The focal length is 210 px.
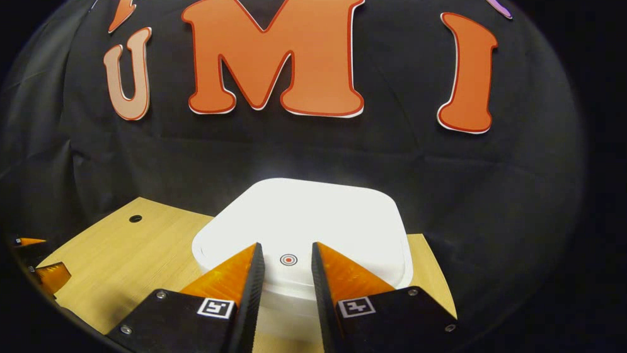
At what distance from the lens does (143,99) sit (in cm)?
35.1

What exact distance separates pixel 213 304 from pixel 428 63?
0.44 meters

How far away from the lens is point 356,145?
1.279 feet

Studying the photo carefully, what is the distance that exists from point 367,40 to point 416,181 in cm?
34.8

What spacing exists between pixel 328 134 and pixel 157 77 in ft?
1.43

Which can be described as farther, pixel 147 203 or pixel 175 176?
pixel 147 203

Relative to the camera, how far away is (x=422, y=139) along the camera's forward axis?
365 millimetres

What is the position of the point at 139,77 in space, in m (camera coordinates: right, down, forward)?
(-0.435, -0.283, 0.308)

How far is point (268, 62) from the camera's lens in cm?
29.4

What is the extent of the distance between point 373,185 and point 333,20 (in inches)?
15.31

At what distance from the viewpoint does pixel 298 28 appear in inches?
9.83

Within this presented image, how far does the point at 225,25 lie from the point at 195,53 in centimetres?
9.3

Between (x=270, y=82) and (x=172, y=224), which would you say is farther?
(x=172, y=224)

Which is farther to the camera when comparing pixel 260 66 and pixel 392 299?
pixel 260 66

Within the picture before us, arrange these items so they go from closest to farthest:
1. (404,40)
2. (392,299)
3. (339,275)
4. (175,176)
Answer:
(392,299), (339,275), (404,40), (175,176)

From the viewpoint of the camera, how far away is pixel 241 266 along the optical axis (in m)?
0.11

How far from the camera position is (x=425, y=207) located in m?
0.47

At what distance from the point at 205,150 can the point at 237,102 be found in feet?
0.57

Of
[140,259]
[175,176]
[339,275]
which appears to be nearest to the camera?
[339,275]

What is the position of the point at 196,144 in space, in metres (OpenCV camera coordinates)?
(-0.283, -0.088, 0.428)

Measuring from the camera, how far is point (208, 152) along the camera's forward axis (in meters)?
0.44

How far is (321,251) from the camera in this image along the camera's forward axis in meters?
0.14

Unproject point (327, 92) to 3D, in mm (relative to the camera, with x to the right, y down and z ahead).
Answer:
(28, -163, 324)
